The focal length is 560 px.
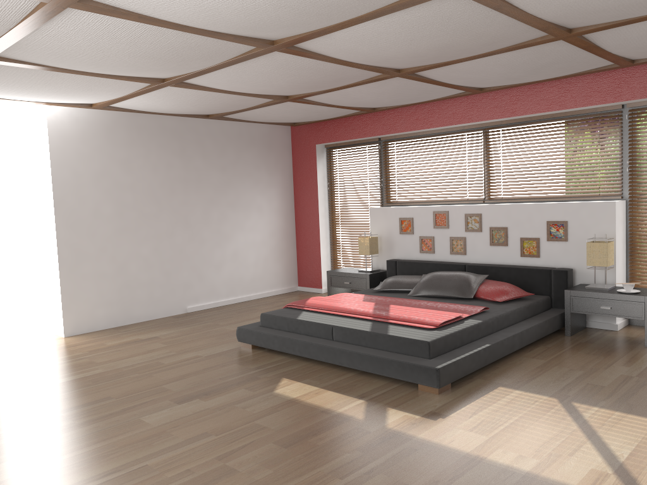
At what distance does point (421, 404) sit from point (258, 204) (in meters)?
4.71

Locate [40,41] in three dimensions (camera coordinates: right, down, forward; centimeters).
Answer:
(-171, -121, 338)

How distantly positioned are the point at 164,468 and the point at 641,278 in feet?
15.1

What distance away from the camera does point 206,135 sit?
7.12 metres

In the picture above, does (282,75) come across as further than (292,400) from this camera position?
Yes

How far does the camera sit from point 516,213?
5.78m

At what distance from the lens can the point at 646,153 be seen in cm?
521

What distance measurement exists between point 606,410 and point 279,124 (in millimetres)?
5431

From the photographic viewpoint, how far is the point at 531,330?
15.4ft

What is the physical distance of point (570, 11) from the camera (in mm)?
3224

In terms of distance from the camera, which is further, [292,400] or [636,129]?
[636,129]

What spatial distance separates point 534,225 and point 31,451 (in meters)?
4.73

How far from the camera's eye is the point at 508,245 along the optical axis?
5.87 metres

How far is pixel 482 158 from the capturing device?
248 inches

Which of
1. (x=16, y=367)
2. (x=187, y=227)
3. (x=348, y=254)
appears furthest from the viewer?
(x=348, y=254)

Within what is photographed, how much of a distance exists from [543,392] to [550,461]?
1.00 meters

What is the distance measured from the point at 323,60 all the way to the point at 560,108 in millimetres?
2668

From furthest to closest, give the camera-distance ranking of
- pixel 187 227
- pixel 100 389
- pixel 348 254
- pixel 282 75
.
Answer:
1. pixel 348 254
2. pixel 187 227
3. pixel 282 75
4. pixel 100 389

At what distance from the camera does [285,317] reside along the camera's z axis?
16.2ft

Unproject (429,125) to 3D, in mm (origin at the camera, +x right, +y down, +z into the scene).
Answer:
(1239, -1364, 6522)

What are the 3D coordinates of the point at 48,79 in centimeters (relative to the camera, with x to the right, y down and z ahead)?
(-212, -126, 432)

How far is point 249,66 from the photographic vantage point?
4.24 meters
